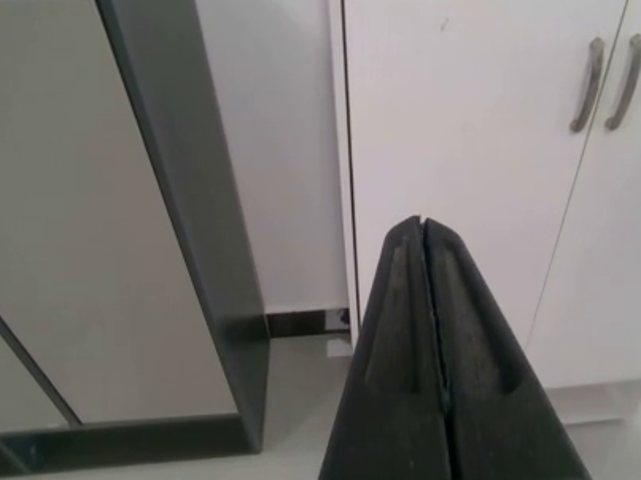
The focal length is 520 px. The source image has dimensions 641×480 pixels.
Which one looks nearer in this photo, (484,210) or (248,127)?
(484,210)

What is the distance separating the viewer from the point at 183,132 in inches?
22.23

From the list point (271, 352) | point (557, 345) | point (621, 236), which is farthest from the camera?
point (271, 352)

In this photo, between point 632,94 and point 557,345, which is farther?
point 557,345

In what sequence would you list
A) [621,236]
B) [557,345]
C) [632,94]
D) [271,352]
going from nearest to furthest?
[632,94] < [621,236] < [557,345] < [271,352]

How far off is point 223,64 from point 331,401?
0.581 meters

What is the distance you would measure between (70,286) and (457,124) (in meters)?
0.436

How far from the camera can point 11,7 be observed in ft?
1.329

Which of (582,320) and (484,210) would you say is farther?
(582,320)

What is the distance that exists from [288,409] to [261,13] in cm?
63.7

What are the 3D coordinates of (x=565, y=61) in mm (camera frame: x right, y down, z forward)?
(204, -150, 425)

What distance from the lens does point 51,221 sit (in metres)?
0.534

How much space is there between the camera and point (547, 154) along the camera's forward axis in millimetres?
487

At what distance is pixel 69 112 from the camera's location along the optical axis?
45.6 centimetres

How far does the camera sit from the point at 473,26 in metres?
0.405

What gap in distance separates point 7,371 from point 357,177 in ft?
1.711

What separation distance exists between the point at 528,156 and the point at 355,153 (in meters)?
0.167

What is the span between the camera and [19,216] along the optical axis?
532 mm

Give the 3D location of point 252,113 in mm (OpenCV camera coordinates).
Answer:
(-93, -174, 748)

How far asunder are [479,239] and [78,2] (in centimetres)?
41.1

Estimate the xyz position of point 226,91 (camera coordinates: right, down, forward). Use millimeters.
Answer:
(-123, -197, 727)

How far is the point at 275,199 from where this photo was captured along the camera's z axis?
2.770ft

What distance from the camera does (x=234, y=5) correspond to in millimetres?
655
